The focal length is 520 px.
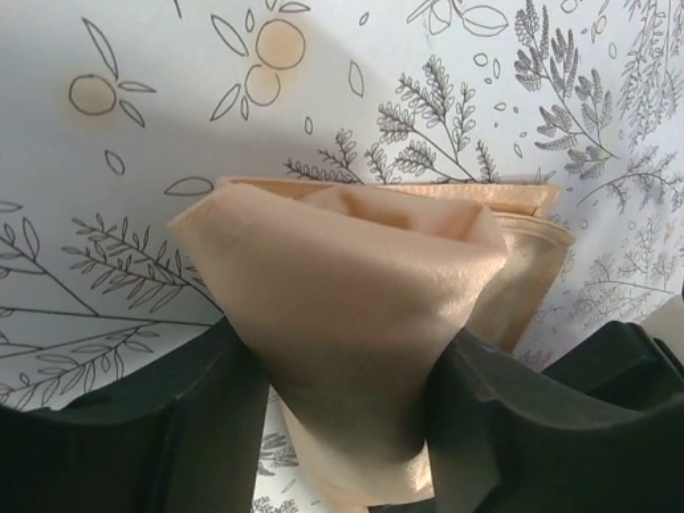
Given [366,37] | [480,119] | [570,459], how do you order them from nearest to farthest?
[570,459], [366,37], [480,119]

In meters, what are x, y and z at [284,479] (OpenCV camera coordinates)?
(-0.022, 0.086, 0.203)

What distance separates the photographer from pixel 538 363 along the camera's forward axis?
30.0 cm

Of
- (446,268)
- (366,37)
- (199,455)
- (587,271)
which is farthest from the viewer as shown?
(587,271)

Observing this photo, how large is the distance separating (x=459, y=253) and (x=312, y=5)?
0.066 m

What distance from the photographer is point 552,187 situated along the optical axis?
0.215m

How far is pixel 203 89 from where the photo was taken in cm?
11.2

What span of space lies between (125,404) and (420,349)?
0.191 ft

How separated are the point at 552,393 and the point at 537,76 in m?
0.133

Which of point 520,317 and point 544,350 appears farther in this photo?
point 544,350

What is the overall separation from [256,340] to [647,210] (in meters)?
0.265

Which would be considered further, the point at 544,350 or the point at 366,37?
the point at 544,350

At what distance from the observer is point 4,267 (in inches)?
4.19

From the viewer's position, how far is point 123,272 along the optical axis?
12.2 cm

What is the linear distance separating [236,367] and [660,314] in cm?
19.9

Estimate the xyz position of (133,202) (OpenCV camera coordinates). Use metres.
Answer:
(-0.046, -0.012, 0.115)

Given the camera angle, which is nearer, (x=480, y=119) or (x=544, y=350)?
(x=480, y=119)

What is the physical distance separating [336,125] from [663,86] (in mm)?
182

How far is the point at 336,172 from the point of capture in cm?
14.5

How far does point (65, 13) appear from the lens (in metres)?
0.092

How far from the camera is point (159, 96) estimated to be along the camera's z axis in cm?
10.8

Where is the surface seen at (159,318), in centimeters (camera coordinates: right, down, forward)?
(-4.7, 1.6, 13.4)

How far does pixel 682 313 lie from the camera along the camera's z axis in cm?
21.3
